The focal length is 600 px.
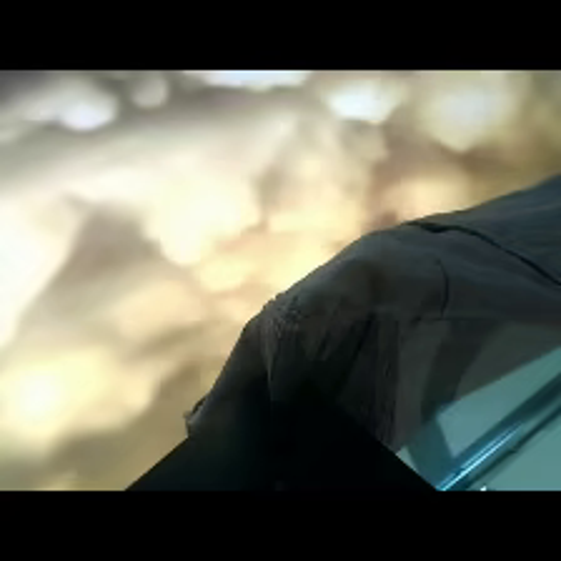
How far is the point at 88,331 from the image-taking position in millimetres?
510

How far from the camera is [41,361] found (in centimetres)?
50.2

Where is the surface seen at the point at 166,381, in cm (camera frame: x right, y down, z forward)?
(-8.1, 7.9, 51.6)

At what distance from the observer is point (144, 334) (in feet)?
1.696

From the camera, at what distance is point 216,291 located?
530 mm

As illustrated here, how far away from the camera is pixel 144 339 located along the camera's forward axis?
516 millimetres

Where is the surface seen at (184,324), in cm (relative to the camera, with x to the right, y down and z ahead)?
(-6.7, 3.0, 52.3)

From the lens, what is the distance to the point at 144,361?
0.515 m

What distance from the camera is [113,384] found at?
50.9 centimetres

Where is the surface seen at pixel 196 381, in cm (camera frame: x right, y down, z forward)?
(-5.6, 7.9, 52.0)

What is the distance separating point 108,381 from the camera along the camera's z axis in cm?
50.9

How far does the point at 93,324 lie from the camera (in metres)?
0.511

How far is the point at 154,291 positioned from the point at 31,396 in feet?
0.436
